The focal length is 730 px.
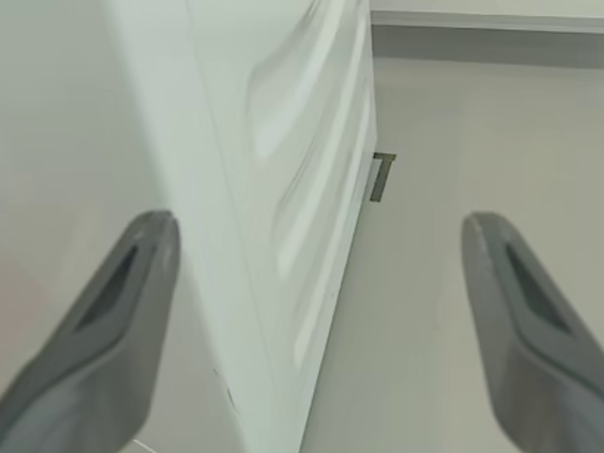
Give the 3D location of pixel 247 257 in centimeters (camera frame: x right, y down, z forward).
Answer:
(-3.2, 1.5, 39.2)

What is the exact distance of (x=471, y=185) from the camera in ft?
2.563

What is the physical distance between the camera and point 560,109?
2.841ft

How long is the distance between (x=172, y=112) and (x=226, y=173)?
0.220 ft

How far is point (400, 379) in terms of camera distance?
0.605 m

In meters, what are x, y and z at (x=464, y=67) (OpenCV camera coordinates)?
(0.210, -0.215, 0.958)

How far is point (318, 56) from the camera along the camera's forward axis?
1.726 ft

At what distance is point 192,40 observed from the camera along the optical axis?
11.82 inches

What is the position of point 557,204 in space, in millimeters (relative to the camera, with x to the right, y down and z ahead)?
(259, -25, 746)

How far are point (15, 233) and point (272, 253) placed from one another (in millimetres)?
159

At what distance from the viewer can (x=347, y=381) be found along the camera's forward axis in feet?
1.999

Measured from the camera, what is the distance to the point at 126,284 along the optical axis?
0.311ft

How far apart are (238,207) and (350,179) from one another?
1.119 feet

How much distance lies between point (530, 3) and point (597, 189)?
246 millimetres

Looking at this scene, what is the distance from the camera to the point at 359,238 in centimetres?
73.7

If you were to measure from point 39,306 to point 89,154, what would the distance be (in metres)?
0.115

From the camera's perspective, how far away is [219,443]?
420mm

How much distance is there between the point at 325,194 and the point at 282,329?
139 millimetres
